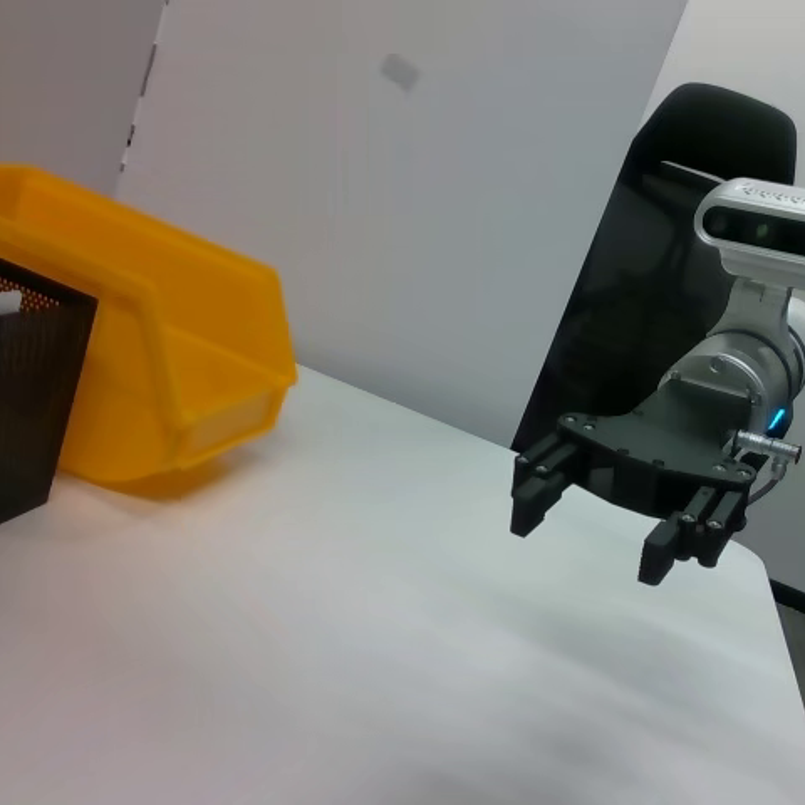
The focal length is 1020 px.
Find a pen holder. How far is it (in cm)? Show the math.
Position in the image: (9, 405)
Edge pixels: (31, 272), (31, 508)
Span in pixels = 508 - 272 = 236 px
Real span ~ 11.4 cm
Depth = focal length * real span / span in pixels = 1020 * 11.4 / 236 = 49.3 cm
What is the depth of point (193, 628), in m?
0.46
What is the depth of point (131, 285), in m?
0.50
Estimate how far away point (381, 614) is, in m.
0.53
